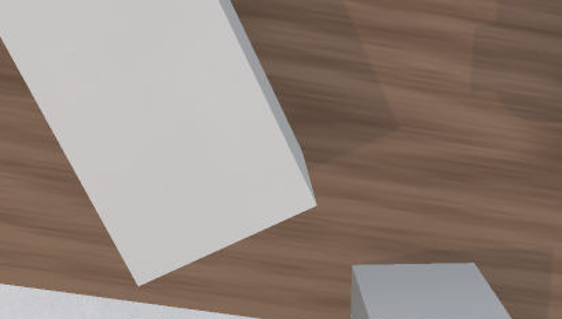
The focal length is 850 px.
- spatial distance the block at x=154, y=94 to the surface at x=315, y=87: 6 cm.
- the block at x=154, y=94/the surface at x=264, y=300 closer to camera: The block at x=154, y=94.
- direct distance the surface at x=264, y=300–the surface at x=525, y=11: 11 cm.
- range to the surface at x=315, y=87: 24 cm.
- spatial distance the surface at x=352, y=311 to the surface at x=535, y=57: 9 cm.
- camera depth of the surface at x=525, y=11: 23 cm.
